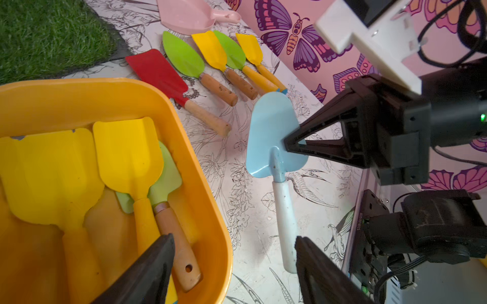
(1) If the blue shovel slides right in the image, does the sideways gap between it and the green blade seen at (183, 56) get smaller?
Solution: no
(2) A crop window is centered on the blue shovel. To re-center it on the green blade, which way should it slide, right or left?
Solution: left
